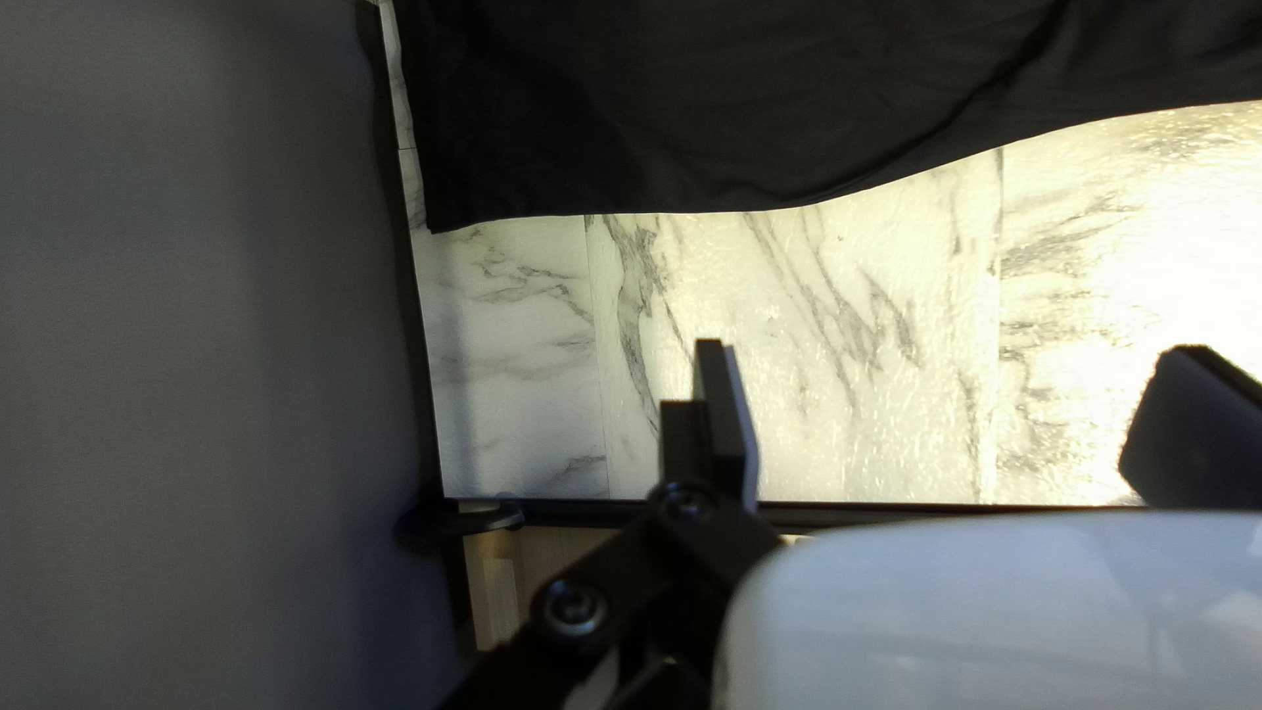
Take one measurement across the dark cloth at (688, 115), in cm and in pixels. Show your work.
True span ≈ 51.4 cm
Endpoints: (414, 115), (1118, 115)
Span in the image = 1118 - 414 = 704 px
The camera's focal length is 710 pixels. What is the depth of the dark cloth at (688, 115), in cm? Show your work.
Distance from the camera = focal length × true span / span in the image = 710 × 51.4 / 704 = 51.8 cm
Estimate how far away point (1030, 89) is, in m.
0.47
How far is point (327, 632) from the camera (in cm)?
54.3
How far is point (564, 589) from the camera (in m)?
0.09
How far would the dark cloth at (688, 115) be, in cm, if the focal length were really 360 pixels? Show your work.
Distance from the camera = focal length × true span / span in the image = 360 × 51.4 / 704 = 26.3 cm
